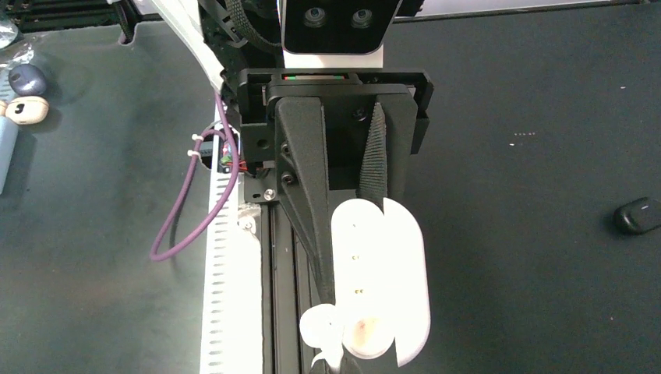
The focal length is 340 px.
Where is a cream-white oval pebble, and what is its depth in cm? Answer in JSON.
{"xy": [27, 111], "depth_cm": 51.4}
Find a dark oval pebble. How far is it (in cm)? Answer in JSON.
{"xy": [27, 78], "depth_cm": 53.3}
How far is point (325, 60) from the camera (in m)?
0.16
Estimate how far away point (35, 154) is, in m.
0.50
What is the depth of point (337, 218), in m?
0.15
